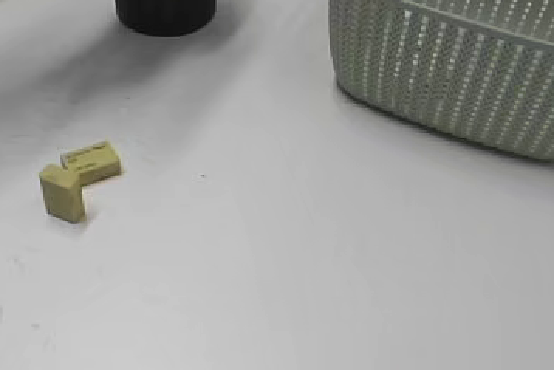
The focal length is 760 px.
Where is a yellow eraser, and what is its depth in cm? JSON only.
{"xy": [62, 188], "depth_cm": 42.9}
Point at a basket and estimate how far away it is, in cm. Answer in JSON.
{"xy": [505, 44], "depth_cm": 43.0}
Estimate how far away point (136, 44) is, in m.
0.559
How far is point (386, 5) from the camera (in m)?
0.449
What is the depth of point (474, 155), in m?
0.494
